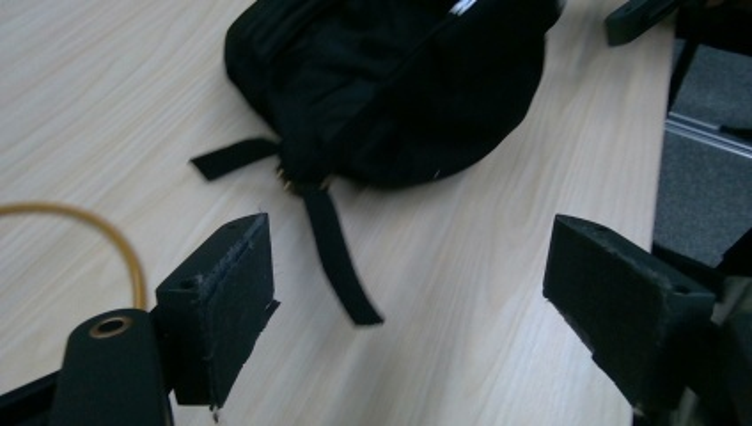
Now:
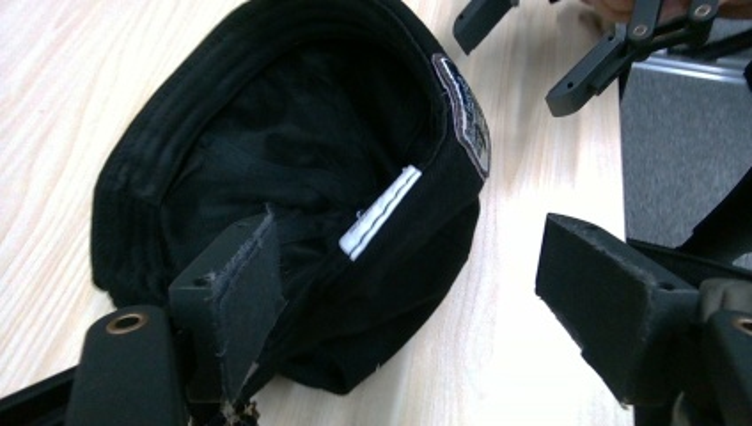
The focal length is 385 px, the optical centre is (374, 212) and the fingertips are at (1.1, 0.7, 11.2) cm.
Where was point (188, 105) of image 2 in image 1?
out of view
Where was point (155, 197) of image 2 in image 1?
[267, 57]
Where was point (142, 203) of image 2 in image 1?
[258, 55]
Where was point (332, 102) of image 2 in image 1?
[420, 15]
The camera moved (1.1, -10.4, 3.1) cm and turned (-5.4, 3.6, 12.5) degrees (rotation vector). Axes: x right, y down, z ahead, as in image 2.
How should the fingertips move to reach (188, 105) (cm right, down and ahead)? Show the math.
In image 1: out of view, so can't triangulate
Depth ≈ 22.5 cm
Right of the camera = (x - centre x) * depth / focal length = (188 - 374) * 22.5 / 385 = -10.9 cm
Down from the camera = (y - centre y) * depth / focal length = (105 - 212) * 22.5 / 385 = -6.3 cm
Offset = (right, down, depth) - fingertips = (-10.9, -6.3, 22.5) - (1.1, 0.7, 11.2) = (-12.0, -7.0, 11.3) cm
Between the fingers? no
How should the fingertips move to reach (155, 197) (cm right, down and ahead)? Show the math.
In image 1: (267, 57)
Lens distortion: small
Corrected for the turn = (267, 57) rotated by (5.4, -3.6, -12.5) degrees = (198, 41)
Disparity in y = 41 - 197 = -156 px
Pixels from centre = 41 - 212 = -171 px
Depth = (focal length * move down - pixels from centre * move ahead) / disparity = (385 * (-10.4) - (-171) * 3.1) / (-156) = (-4004 - (-530.1)) / (-156) = -3473.9 / (-156) = 22.3 cm
Right of the camera = (x - centre x) * depth / focal length = (155 - 374) * 22.3 / 385 = -12.7 cm
Down from the camera = (y - centre y) * depth / focal length = (197 - 212) * 22.3 / 385 = -0.9 cm
Offset = (right, down, depth) - fingertips = (-12.7, -0.9, 22.3) - (1.1, 0.7, 11.2) = (-13.8, -1.6, 11.1) cm
Between the fingers? no
